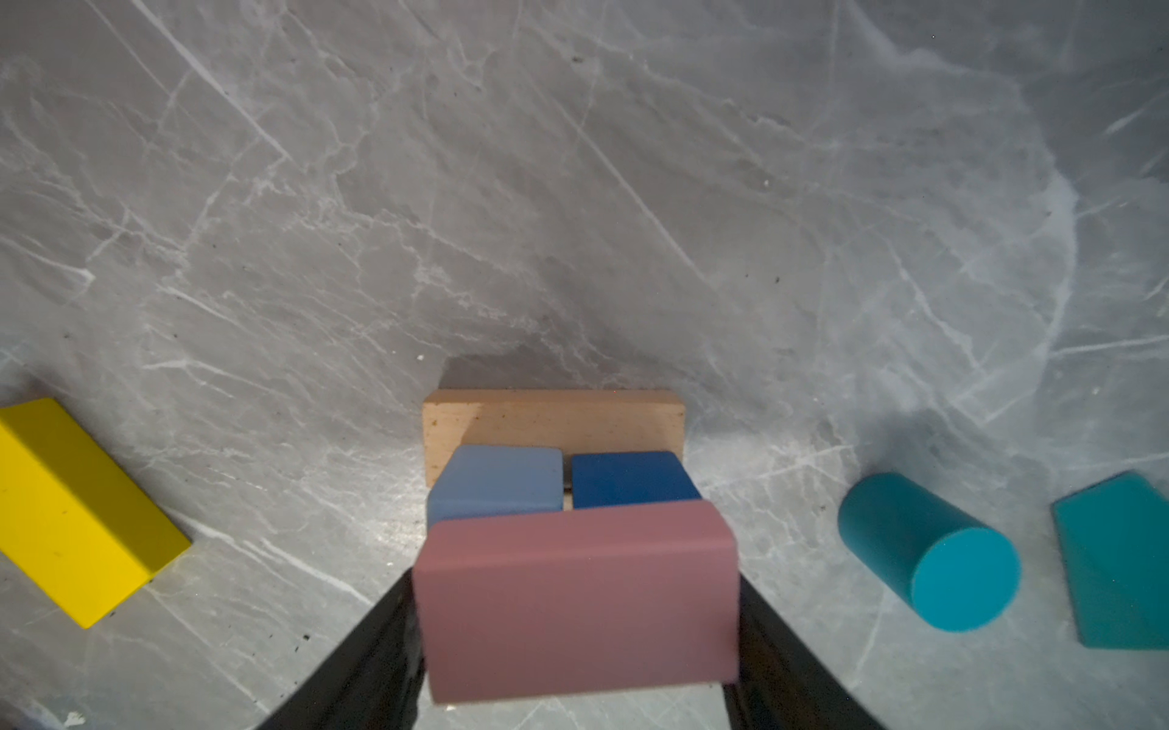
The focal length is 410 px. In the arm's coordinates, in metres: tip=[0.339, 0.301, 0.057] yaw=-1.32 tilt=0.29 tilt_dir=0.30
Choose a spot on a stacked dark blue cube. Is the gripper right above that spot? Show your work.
Stacked dark blue cube: pixel (632, 476)
Where the gripper would land: (566, 588)
Gap right in the picture ≈ 0.017 m
Gap up in the picture ≈ 0.018 m
Picture right, in the arm's axes = (cos(yaw), sin(yaw)) = (cos(-1.32), sin(-1.32)) = (0.248, -0.969)
Picture up, in the arm's axes = (-sin(yaw), cos(yaw)) = (0.969, 0.248)
Move = gap right · picture right + gap up · picture up = 0.017 · (0.248, -0.969) + 0.018 · (0.969, 0.248) = (0.022, -0.012) m
New position = tip + move = (0.339, 0.301) + (0.022, -0.012) = (0.361, 0.289) m
Distance to move = √(0.022² + (-0.012)²) = 0.025 m
Lined up (within 0.02 m)? 0.025 ≥ 0.02, so no
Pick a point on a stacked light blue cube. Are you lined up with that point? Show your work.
Stacked light blue cube: pixel (497, 481)
Where the gripper would land: (566, 588)
Gap right in the picture ≈ -0.016 m
Gap up in the picture ≈ 0.022 m
Picture right, in the arm's axes = (cos(yaw), sin(yaw)) = (cos(-1.32), sin(-1.32)) = (0.248, -0.969)
Picture up, in the arm's axes = (-sin(yaw), cos(yaw)) = (0.969, 0.248)
Move = gap right · picture right + gap up · picture up = -0.016 · (0.248, -0.969) + 0.022 · (0.969, 0.248) = (0.017, 0.021) m
New position = tip + move = (0.339, 0.301) + (0.017, 0.021) = (0.356, 0.322) m
Distance to move = √(0.017² + 0.021²) = 0.027 m
Lined up (within 0.02 m)? 0.027 ≥ 0.02, so no
